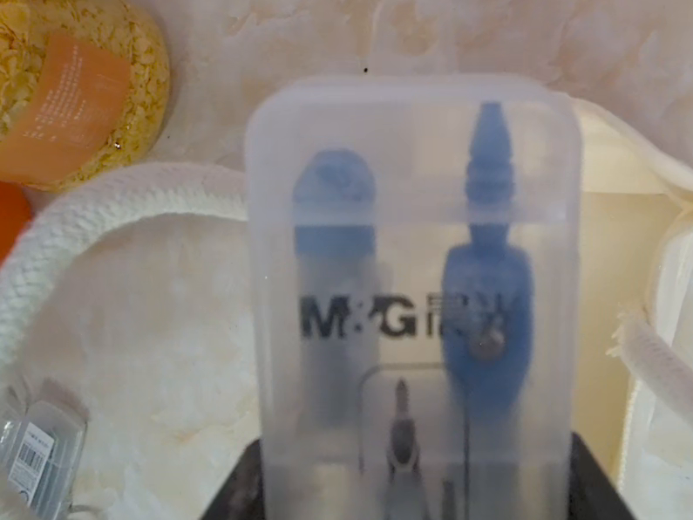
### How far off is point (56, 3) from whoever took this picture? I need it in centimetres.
33.8 centimetres

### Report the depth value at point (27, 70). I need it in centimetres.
32.4 centimetres

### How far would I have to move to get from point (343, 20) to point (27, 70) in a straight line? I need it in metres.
0.184 metres

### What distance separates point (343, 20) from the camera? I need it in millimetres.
380 millimetres

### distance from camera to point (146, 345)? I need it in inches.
17.1 inches

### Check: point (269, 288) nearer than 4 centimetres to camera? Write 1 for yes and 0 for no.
0

